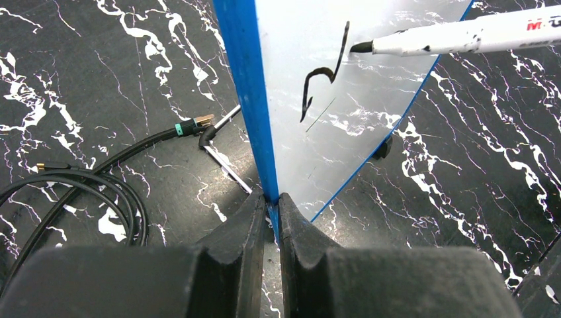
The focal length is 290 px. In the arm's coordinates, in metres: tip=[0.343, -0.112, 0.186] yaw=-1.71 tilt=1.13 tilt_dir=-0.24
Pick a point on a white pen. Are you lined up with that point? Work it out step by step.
White pen: pixel (524, 29)
Spot straight below the gripper: (270, 195)
Error right in the picture ≈ 0.051 m
Error up in the picture ≈ 0.036 m
Picture right, in the arm's axes = (cos(yaw), sin(yaw)) = (cos(-1.71), sin(-1.71)) = (-0.139, -0.990)
Picture up, in the arm's axes = (-sin(yaw), cos(yaw)) = (0.990, -0.139)
Move = error right · picture right + error up · picture up = 0.051 · (-0.139, -0.990) + 0.036 · (0.990, -0.139) = (0.029, -0.055) m
Goal = tip + move = (0.343, -0.112) + (0.029, -0.055) = (0.372, -0.167) m
Length of the move = √(0.029² + (-0.055)²) = 0.062 m
Lined up (within 0.02 m)? 0.062 ≥ 0.02, so no
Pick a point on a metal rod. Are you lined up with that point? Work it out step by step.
Metal rod: pixel (211, 152)
Spot straight below the gripper: (270, 195)
Error right in the picture ≈ -0.032 m
Error up in the picture ≈ 0.066 m
Picture right, in the arm's axes = (cos(yaw), sin(yaw)) = (cos(-1.71), sin(-1.71)) = (-0.139, -0.990)
Picture up, in the arm's axes = (-sin(yaw), cos(yaw)) = (0.990, -0.139)
Move = error right · picture right + error up · picture up = -0.032 · (-0.139, -0.990) + 0.066 · (0.990, -0.139) = (0.070, 0.023) m
Goal = tip + move = (0.343, -0.112) + (0.070, 0.023) = (0.413, -0.089) m
Length of the move = √(0.070² + 0.023²) = 0.074 m
Lined up (within 0.02 m)? 0.074 ≥ 0.02, so no
